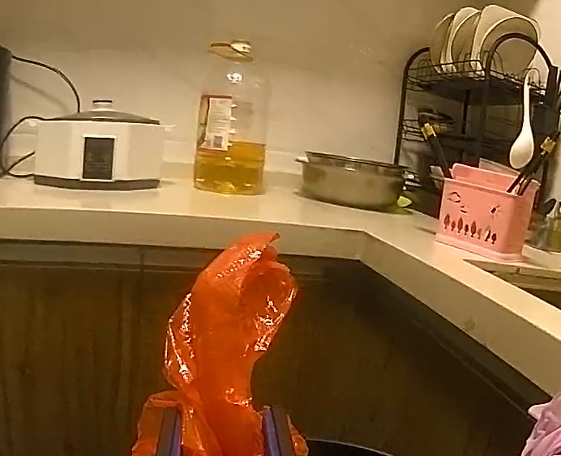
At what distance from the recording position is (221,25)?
120.5 centimetres

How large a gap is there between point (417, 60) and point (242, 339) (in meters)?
1.37

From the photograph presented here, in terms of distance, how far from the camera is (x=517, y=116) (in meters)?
1.08

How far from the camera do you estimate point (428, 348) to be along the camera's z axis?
1.999 ft

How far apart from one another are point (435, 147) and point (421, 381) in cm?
40.2

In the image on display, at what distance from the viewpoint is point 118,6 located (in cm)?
112.7

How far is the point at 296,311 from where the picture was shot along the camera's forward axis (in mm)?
800

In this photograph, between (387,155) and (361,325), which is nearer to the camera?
(361,325)

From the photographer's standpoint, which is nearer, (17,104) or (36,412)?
(36,412)

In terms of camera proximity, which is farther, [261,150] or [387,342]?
[261,150]

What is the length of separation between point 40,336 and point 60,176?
1.083ft

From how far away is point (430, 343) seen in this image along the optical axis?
23.90 inches

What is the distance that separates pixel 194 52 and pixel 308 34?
0.998 feet

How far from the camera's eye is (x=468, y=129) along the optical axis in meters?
1.25

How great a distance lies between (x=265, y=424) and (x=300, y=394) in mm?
764

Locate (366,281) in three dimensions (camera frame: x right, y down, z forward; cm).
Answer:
(13.7, 8.3, 78.8)

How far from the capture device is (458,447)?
1.671 feet

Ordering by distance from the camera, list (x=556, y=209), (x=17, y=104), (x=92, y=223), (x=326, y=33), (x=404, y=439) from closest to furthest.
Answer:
1. (x=404, y=439)
2. (x=92, y=223)
3. (x=556, y=209)
4. (x=17, y=104)
5. (x=326, y=33)

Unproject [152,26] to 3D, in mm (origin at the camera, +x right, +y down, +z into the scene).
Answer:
(-304, -515, 1158)

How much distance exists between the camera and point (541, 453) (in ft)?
0.42

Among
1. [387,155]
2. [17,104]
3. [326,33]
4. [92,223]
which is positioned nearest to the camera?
[92,223]

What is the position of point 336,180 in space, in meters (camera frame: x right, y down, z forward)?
(0.127, -0.109, 1.126)

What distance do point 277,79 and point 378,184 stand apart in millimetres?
389
